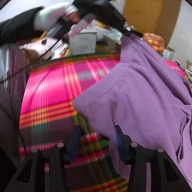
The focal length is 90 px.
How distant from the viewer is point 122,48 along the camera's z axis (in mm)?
236

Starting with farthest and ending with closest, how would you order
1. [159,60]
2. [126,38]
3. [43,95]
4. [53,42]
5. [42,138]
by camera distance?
[53,42]
[126,38]
[159,60]
[43,95]
[42,138]

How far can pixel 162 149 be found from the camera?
5.7cm

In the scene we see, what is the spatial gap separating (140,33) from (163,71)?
102.5cm

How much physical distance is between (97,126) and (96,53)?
24.0 cm

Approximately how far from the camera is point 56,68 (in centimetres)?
21.5

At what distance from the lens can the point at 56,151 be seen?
0.203 ft

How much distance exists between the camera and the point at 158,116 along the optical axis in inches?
5.19

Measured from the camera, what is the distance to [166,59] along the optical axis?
43.28 inches

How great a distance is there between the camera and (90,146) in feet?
0.37

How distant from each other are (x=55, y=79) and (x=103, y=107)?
0.415 feet

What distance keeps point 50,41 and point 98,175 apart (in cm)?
131.3

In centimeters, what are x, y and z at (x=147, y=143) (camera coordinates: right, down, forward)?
(7.9, 7.2, 10.8)

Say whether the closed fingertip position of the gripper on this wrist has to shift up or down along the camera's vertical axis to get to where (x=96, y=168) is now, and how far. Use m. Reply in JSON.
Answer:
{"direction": "down", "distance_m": 0.049}

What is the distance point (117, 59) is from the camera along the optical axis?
0.26 m

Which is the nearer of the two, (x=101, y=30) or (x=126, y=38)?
(x=126, y=38)

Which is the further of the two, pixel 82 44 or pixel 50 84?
pixel 82 44

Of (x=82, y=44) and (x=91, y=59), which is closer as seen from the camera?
(x=91, y=59)

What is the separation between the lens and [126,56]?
226 mm

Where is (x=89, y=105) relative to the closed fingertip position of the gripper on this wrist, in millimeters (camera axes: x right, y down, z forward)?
(-13, -33, 20)

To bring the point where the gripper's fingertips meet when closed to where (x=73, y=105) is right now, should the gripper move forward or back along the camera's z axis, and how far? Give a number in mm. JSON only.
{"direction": "forward", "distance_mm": 24}

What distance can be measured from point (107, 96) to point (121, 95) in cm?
2.5

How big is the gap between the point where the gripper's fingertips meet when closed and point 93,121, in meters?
0.01

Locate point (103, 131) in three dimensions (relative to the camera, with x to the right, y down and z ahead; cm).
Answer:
(1.1, 5.1, 12.3)

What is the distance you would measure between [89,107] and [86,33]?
122.1 cm

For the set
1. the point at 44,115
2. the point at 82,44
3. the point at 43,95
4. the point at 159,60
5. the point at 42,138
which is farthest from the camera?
the point at 82,44

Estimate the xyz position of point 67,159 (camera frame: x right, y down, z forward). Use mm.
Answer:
(-25, 53, 60)
